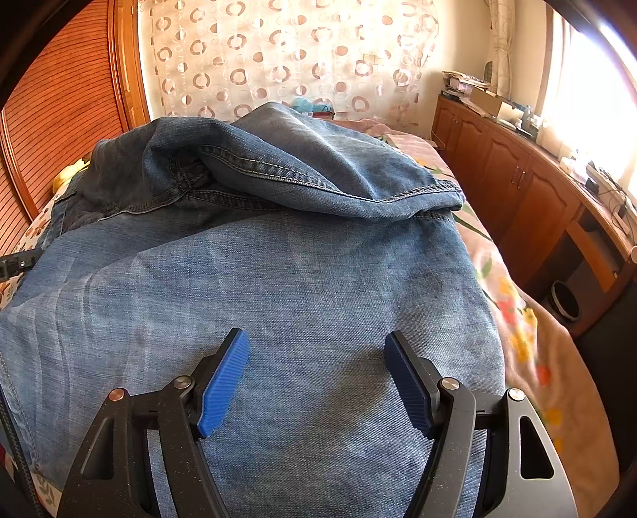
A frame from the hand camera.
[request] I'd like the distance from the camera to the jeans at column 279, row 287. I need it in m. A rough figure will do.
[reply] Approx. 0.14 metres
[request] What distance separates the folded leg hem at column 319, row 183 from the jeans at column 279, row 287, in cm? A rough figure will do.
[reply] Approx. 7 centimetres
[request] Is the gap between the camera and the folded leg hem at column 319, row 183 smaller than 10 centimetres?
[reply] Nope
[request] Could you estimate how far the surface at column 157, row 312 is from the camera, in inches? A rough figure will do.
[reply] Approx. 5 inches
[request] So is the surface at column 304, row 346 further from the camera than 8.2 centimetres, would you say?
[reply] Yep
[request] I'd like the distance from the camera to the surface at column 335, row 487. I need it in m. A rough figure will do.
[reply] Approx. 0.08 metres
